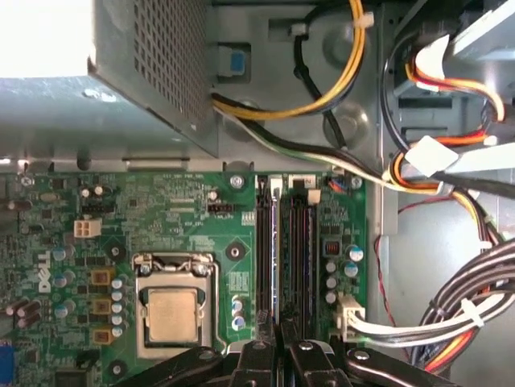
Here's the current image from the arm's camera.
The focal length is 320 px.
Suppose a fan blew on the green motherboard at <129, 269> from the side that faces away from the centre of the picture. Which way would it get pushed, left or right?
Right

Of two statements, 'the square silver processor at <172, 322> is left of the centre' and 'the square silver processor is right of the centre', which is false, the second or the first?
The second

Would swinging the camera right bring the green motherboard at <129, 269> closer to the middle of the image?
No

Pulling the square silver processor to centre it in the picture: is the leading edge its right or left side?
Right

